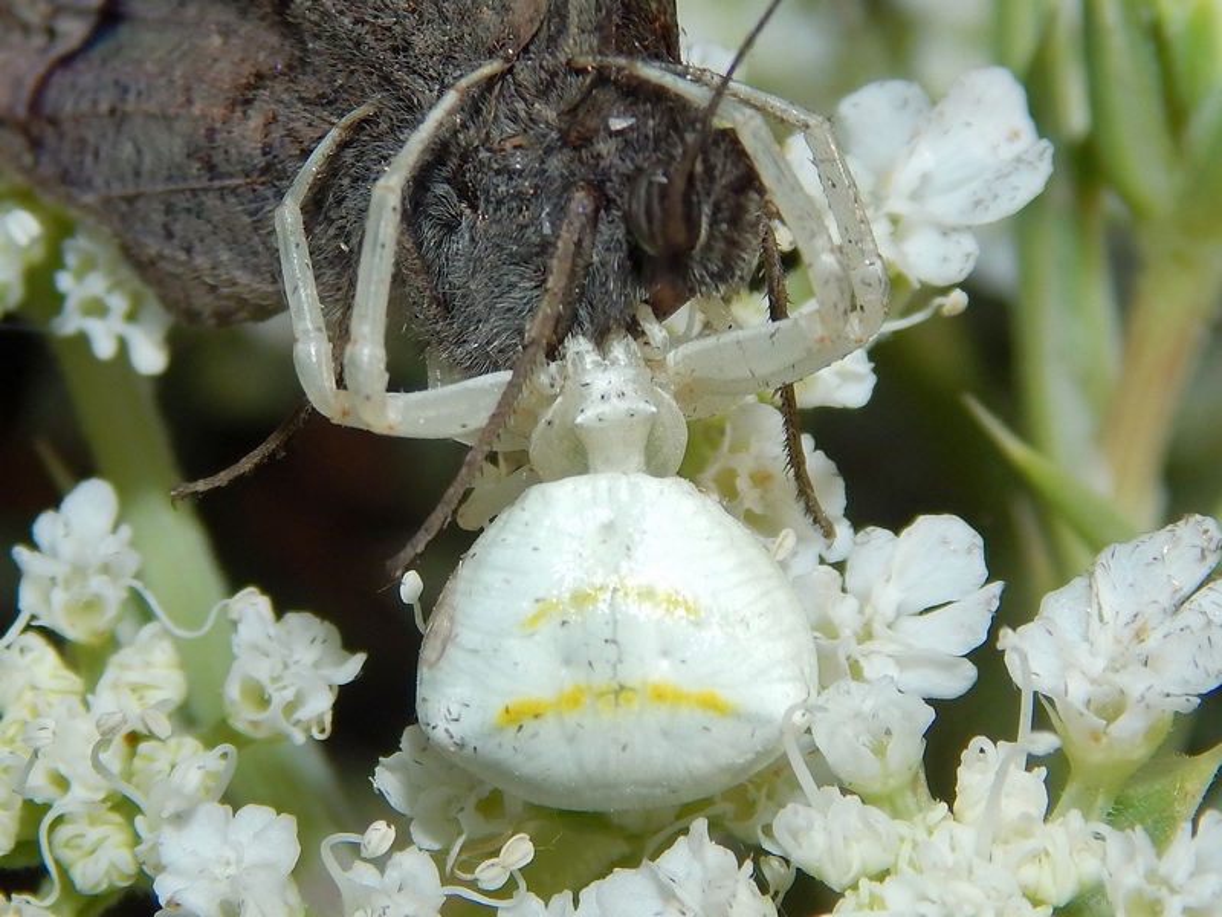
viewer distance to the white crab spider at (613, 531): 0.041 metres
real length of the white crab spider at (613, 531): 0.013 metres
